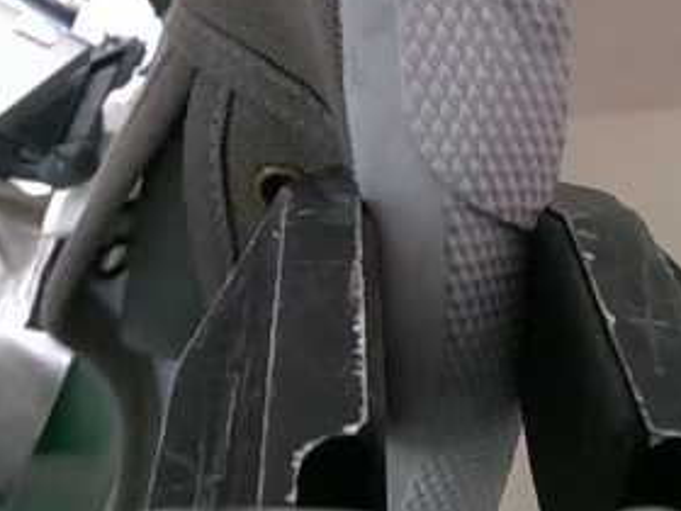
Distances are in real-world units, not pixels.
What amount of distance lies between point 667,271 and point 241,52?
0.229ft

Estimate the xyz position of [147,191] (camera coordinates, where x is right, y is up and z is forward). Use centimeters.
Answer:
(-3.1, 1.1, 15.5)

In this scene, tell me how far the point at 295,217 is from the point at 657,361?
32 mm

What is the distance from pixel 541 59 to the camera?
0.263ft

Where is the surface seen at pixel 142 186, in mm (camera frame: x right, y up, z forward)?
(-32, 11, 156)

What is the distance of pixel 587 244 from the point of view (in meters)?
0.077

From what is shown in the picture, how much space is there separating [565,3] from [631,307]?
0.028 m

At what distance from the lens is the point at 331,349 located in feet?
0.218

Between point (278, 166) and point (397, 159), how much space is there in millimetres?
55

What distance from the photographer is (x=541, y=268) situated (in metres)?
0.080

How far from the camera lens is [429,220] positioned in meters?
0.079

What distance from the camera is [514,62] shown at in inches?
3.11

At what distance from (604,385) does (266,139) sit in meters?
0.075

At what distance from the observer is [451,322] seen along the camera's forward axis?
0.269ft

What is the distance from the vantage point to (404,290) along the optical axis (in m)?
0.083

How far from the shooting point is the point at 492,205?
0.080 metres

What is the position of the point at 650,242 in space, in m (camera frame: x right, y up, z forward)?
(0.026, 0.001, 0.079)
